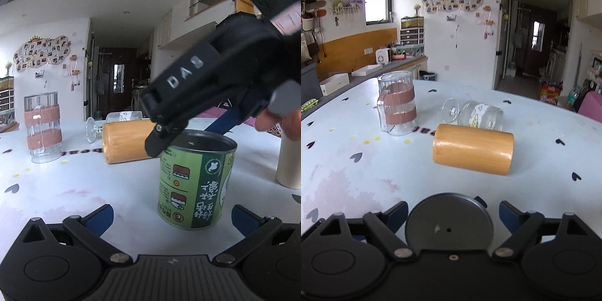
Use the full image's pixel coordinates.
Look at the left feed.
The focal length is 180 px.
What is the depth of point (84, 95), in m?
2.106
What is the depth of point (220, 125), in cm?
19.2
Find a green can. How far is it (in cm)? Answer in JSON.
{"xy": [194, 181], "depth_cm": 14.3}
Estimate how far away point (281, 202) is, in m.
0.211
